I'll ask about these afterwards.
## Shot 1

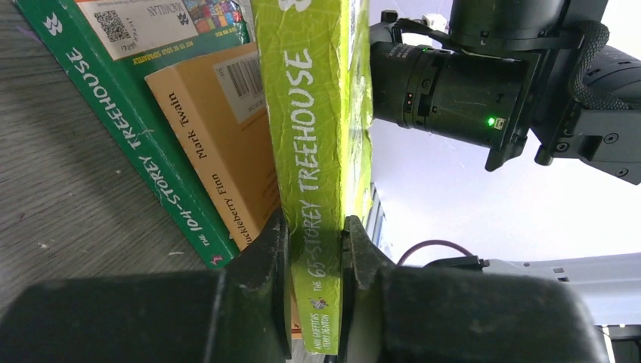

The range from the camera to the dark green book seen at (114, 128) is 14.9 cm.
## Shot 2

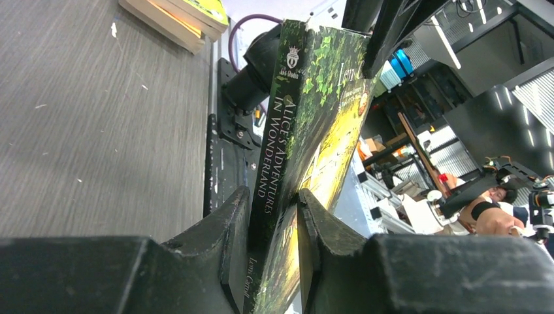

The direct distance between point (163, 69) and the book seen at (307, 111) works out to 35.6 cm.
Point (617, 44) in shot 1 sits 46.3 cm from the camera.
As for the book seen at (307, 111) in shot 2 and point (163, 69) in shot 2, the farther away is point (163, 69) in shot 2.
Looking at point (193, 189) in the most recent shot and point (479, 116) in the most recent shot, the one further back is point (479, 116) in the most recent shot.
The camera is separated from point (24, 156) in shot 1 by 11.9 cm.
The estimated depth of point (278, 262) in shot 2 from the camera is 14.9 cm.
